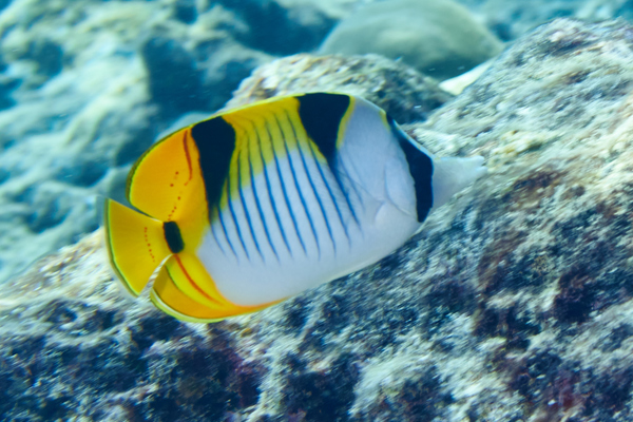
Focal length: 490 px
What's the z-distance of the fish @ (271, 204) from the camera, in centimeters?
Around 18.3 cm.
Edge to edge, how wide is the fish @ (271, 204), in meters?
Around 0.074 m across.
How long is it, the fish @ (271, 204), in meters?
Around 0.147 m, longest side.
